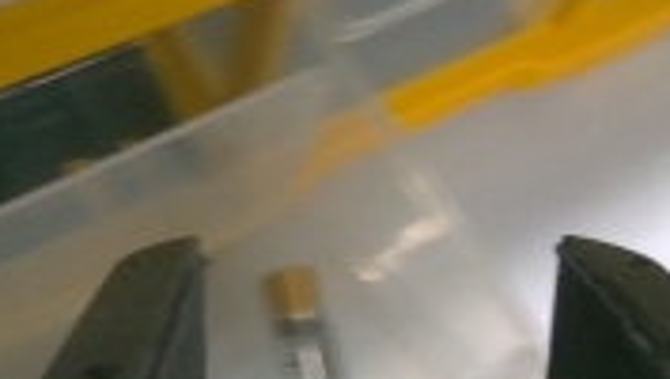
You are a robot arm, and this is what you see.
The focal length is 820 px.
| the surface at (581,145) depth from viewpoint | 29.0 cm |
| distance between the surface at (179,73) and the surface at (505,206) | 11.3 cm |
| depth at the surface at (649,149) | 29.7 cm |
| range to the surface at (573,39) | 27.9 cm |
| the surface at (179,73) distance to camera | 24.0 cm |
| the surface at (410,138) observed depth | 27.3 cm |
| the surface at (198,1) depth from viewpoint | 14.4 cm |
